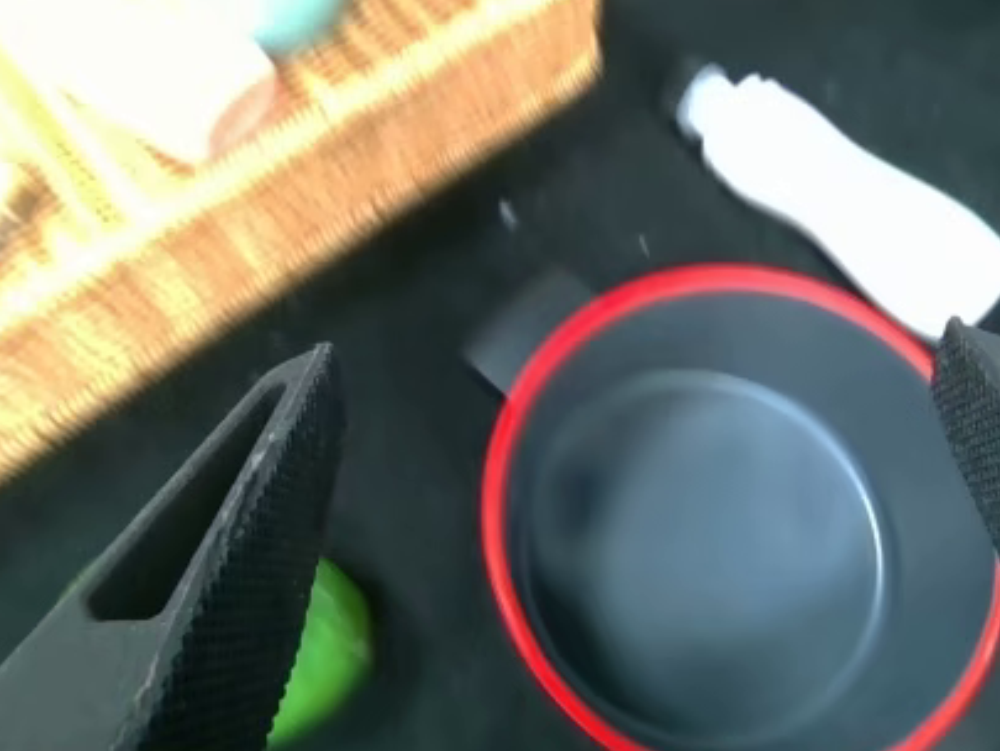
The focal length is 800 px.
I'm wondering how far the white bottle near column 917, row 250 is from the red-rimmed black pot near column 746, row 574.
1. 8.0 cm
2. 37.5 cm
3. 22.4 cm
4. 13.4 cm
4.
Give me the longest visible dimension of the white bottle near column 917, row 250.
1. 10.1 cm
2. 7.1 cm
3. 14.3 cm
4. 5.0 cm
3.
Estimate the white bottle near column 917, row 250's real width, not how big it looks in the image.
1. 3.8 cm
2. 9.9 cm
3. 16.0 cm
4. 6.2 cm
1.
